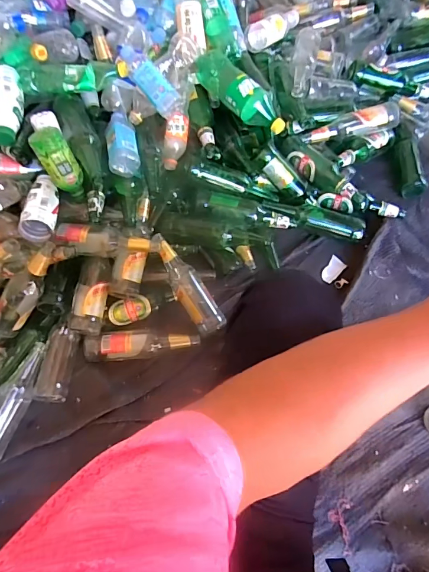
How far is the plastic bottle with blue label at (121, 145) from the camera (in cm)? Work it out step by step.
Edges: (119, 112), (125, 177)
Actual span ≈ 14.5 cm
Span in pixels = √((125 - 119)² + (177 - 112)²) = 65 px
Focal length ≈ 380 px
Depth = focal length × actual span / span in pixels = 380 × 14.5 / 65 = 84.8 cm
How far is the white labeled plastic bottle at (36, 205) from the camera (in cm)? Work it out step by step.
Edges: (49, 177), (28, 241)
Actual span ≈ 14.0 cm
Span in pixels = √((49 - 28)² + (241 - 177)²) = 67 px
Depth = focal length × actual span / span in pixels = 380 × 14.0 / 67 = 79.4 cm
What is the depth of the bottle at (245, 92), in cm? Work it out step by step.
Edges: (197, 59), (282, 132)
Actual span ≈ 26.2 cm
Span in pixels = √((282 - 197)² + (132 - 59)²) = 112 px
Depth = focal length × actual span / span in pixels = 380 × 26.2 / 112 = 88.9 cm
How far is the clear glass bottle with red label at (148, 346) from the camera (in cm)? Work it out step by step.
Edges: (83, 348), (200, 340)
Actual span ≈ 26.9 cm
Span in pixels = √((200 - 83)² + (348 - 340)²) = 117 px
Depth = focal length × actual span / span in pixels = 380 × 26.9 / 117 = 87.4 cm
